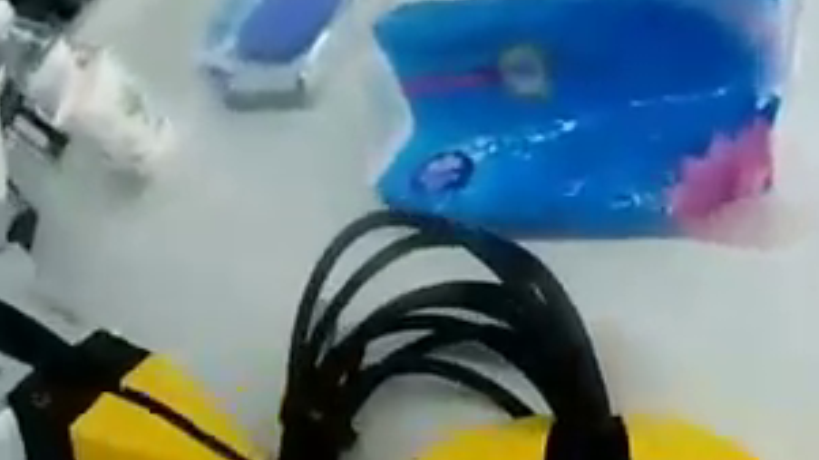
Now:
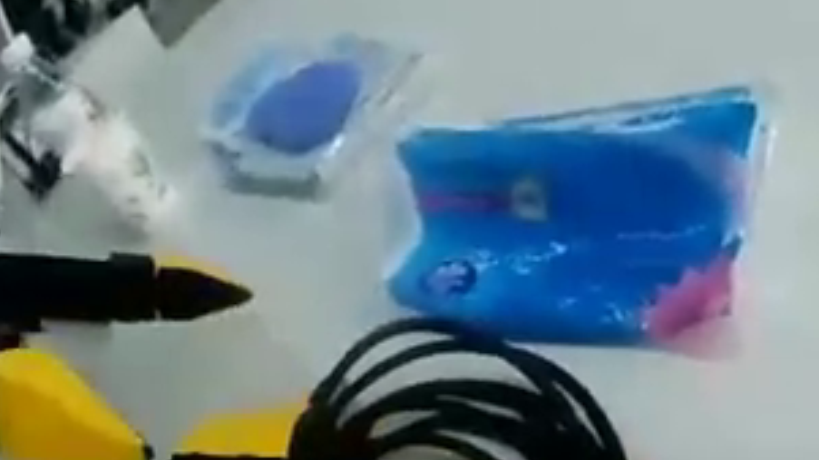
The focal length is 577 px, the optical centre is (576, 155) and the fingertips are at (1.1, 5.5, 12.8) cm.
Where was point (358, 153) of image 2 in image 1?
[344, 50]
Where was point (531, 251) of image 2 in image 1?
[533, 131]
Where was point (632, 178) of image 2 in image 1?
[643, 34]
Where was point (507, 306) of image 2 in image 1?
[509, 199]
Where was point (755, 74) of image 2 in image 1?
out of view
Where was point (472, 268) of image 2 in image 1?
[467, 158]
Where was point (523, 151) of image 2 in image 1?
[515, 16]
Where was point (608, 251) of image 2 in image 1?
[621, 123]
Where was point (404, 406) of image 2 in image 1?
[392, 326]
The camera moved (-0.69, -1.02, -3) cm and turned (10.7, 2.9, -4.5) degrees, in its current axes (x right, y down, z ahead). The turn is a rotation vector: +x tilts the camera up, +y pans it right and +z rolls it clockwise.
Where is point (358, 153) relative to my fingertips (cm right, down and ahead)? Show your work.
Same point in image 1: (344, 50)
Lens distortion: noticeable, but triangulation still works here
Corrected for the turn = (344, 50) rotated by (-10.7, -2.9, 4.5) degrees = (319, 139)
Parallax in x = 319 − 358 = -39 px
Pixels from centre = 319 − 576 = -257 px
Depth = (focal length × move right − pixels from centre × move ahead) / parallax = (577 × (-0.69) − (-257) × (-3)) / (-39) = (-398.13 − 771) / (-39) = -1169.13 / (-39) = 30.0 cm
Right of the camera ≈ -12.0 cm
Down from the camera ≈ -0.1 cm
Offset = (right, down, depth) − fingertips = (-12.0, -0.1, 30.0) − (1.1, 5.5, 12.8) = (-13.1, -5.6, 17.2) cm
Between the fingers? no
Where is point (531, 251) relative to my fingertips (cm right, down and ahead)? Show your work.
Same point in image 1: (533, 131)
Lens distortion: small
Corrected for the turn = (533, 131) rotated by (-10.7, -2.9, 4.5) degrees = (501, 235)
Parallax in x = 501 − 531 = -30 px
Pixels from centre = 501 − 576 = -75 px
Depth = (focal length × move right − pixels from centre × move ahead) / parallax = (577 × (-0.69) − (-75) × (-3)) / (-30) = (-398.13 − 225) / (-30) = -623.13 / (-30) = 20.8 cm
Right of the camera = (x − centre x) × depth / focal length = (531 − 576) × 20.8 / 577 = -1.6 cm
Down from the camera = (y − centre y) × depth / focal length = (251 − 155) × 20.8 / 577 = 3.5 cm
Offset = (right, down, depth) − fingertips = (-1.6, 3.5, 20.8) − (1.1, 5.5, 12.8) = (-2.7, -2.0, 8.0) cm
Between the fingers? no
